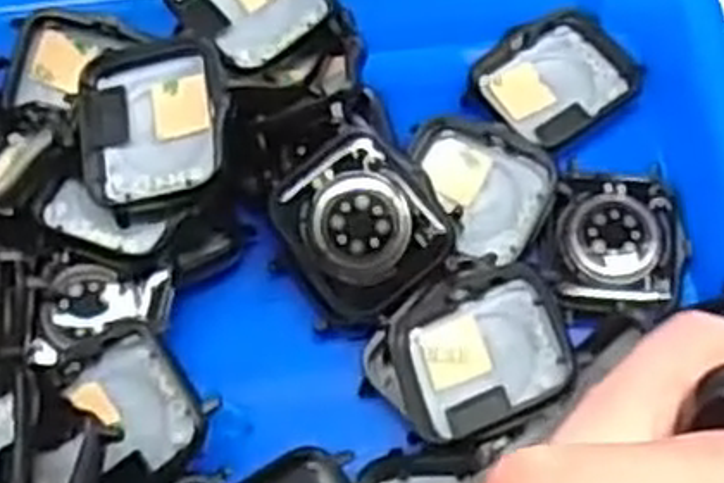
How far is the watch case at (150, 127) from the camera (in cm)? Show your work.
Edge pixels: (153, 42), (153, 213)
True size ≈ 4.4 cm
Apparent size = 213 - 42 = 171 px
Focal length ≈ 1200 px
Depth = focal length × true size / apparent size = 1200 × 4.4 / 171 = 30.9 cm
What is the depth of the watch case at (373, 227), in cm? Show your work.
Edge pixels: (304, 159), (411, 291)
True size ≈ 4.4 cm
Apparent size = √((411 - 304)² + (291 - 159)²) = 170 px
Depth = focal length × true size / apparent size = 1200 × 4.4 / 170 = 31.1 cm
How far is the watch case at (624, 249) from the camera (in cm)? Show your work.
Edge pixels: (544, 247), (686, 247)
True size ≈ 3.8 cm
Apparent size = 686 - 544 = 142 px
Depth = focal length × true size / apparent size = 1200 × 3.8 / 142 = 32.1 cm
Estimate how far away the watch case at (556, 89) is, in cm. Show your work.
Edge pixels: (495, 119), (599, 22)
True size ≈ 4.1 cm
Apparent size = √((599 - 495)² + (119 - 22)²) = 142 px
Depth = focal length × true size / apparent size = 1200 × 4.1 / 142 = 34.6 cm
